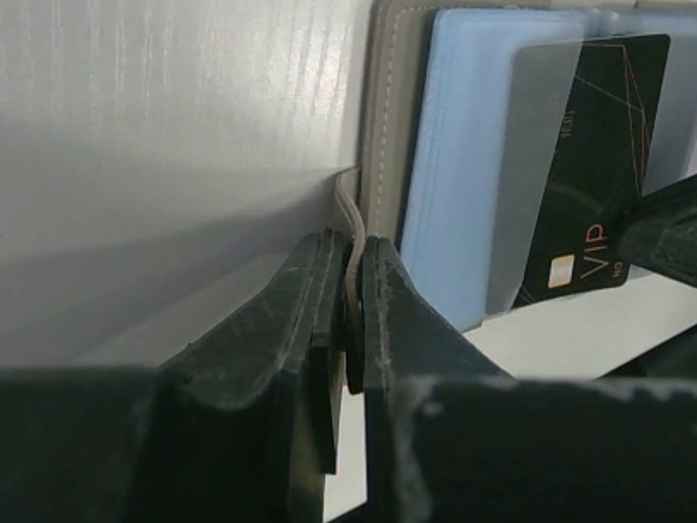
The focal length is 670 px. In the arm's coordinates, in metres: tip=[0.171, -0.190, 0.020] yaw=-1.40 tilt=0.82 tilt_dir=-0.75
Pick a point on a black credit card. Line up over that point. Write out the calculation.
Black credit card: pixel (600, 156)
Going straight down, the gripper lands at: (332, 225)
Offset right in the picture ~ 0.092 m
Offset up in the picture ~ -0.005 m, after correcting for the viewing angle (in raw pixels, the point is above the landing spot)
Picture right, in the arm's axes = (cos(yaw), sin(yaw)) = (cos(-1.40), sin(-1.40)) = (0.170, -0.985)
Picture up, in the arm's axes = (-sin(yaw), cos(yaw)) = (0.985, 0.170)
Move = offset right * picture right + offset up * picture up = 0.092 * (0.170, -0.985) + (-0.005) * (0.985, 0.170) = (0.011, -0.091) m
Target = tip + move = (0.171, -0.190) + (0.011, -0.091) = (0.182, -0.281) m
Distance to move = sqrt(0.011**2 + (-0.091)**2) = 0.092 m
Already lined up (within 0.02 m)? 0.092 >= 0.02, so no
